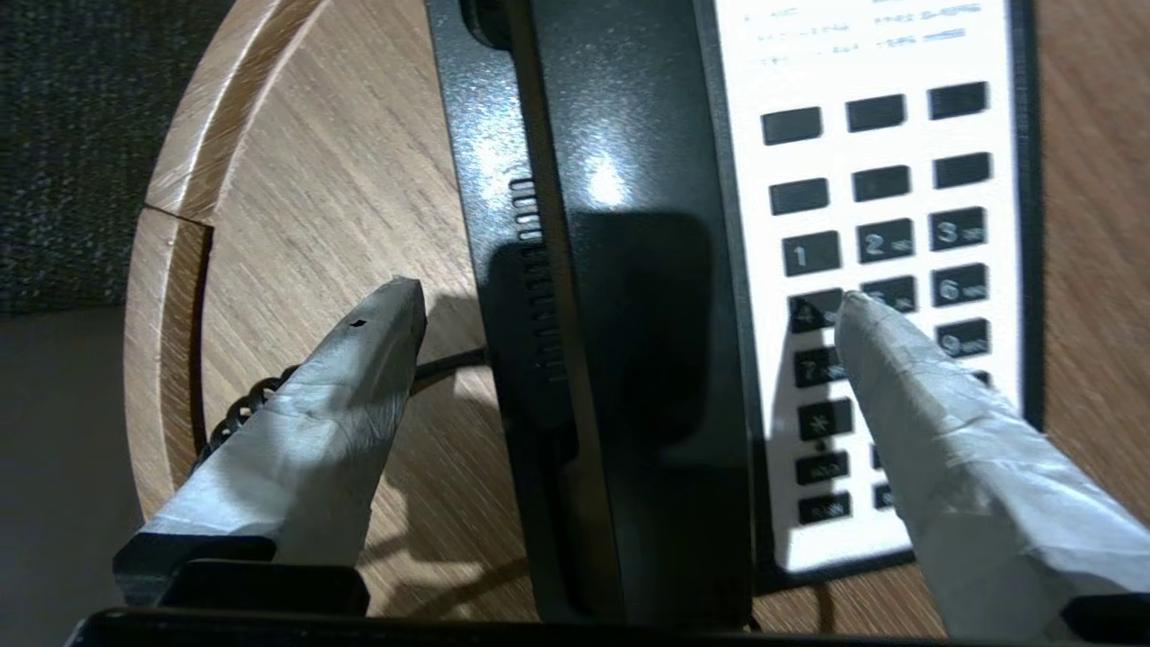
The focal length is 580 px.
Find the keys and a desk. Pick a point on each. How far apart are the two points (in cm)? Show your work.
Keys: pixel (884, 243), depth ≈ 14.6 cm
Desk: pixel (296, 199), depth ≈ 18.6 cm
Gap in the image plane ≈ 16.9 cm
Depth gap = 18.6 - 14.6 = 4.0 cm
Straight-line distance = √(gap in the image plane² + depth gap²) = √(16.9² + 4.0²) = 17.4 cm
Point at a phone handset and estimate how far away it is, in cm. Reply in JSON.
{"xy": [629, 360], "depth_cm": 11.7}
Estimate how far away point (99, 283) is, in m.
0.335
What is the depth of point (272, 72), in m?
0.182
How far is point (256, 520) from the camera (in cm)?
7.8
